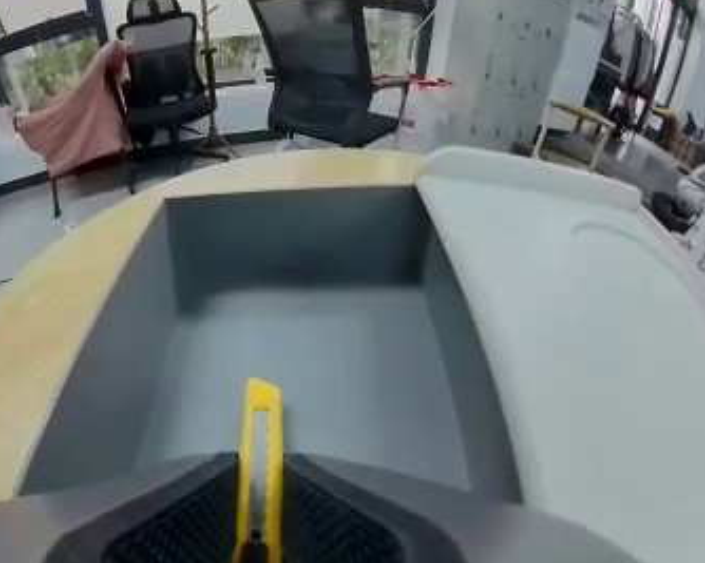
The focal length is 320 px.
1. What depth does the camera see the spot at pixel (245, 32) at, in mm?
2061 mm
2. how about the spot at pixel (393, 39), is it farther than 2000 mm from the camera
yes
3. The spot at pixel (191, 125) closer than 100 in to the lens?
yes
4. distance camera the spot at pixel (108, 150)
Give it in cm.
136.2 cm
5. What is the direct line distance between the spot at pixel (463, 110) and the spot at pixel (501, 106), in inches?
13.1 in
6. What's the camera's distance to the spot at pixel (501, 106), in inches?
99.7 in
